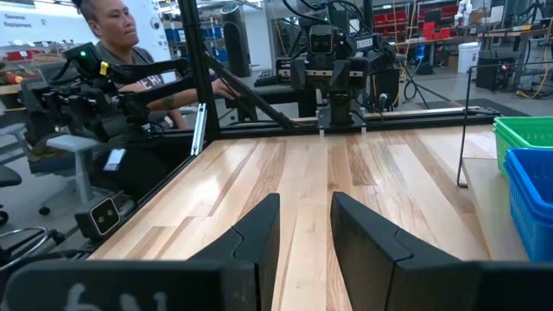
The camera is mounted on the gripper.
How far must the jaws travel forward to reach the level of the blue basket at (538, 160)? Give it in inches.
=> 6.0 in
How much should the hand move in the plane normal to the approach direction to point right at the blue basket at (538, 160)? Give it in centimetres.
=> 24.1 cm to the right; 4.1 cm down
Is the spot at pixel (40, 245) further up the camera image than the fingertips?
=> no
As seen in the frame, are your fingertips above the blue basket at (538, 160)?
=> no
